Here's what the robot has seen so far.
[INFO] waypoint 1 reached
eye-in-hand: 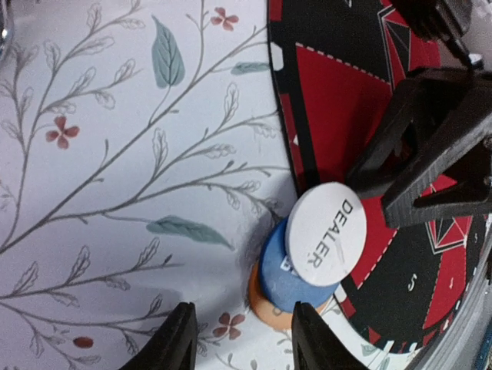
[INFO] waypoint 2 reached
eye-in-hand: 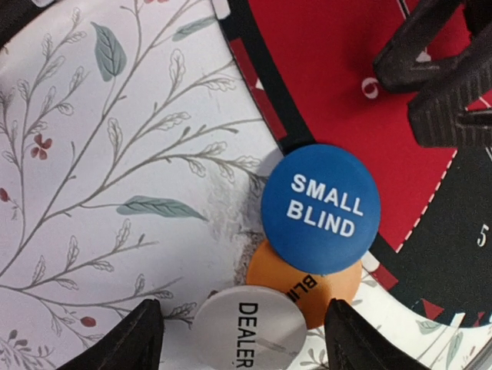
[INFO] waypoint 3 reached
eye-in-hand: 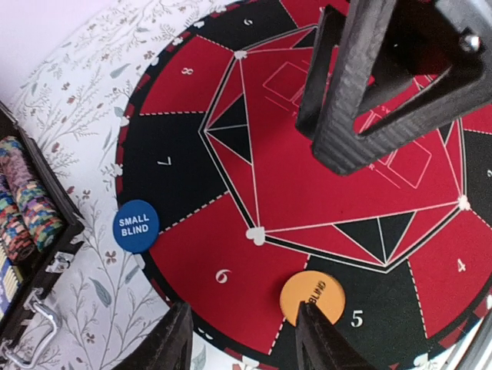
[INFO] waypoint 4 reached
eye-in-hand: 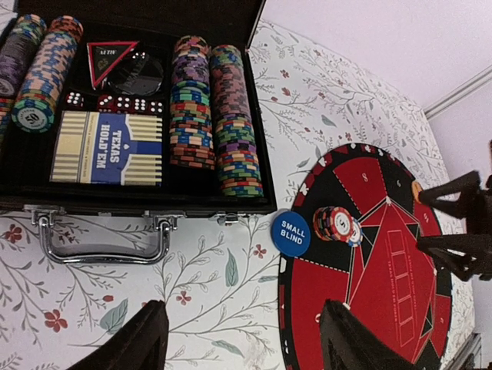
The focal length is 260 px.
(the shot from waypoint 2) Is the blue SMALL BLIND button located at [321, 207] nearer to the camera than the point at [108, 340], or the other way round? Between the point at [108, 340] and the blue SMALL BLIND button located at [321, 207], the one closer to the camera is the point at [108, 340].
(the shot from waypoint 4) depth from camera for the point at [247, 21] The camera is separated from the point at [247, 21] by 29.0cm.
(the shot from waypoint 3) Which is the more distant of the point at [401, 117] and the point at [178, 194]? Of the point at [401, 117] and the point at [178, 194], the camera is farther from the point at [178, 194].
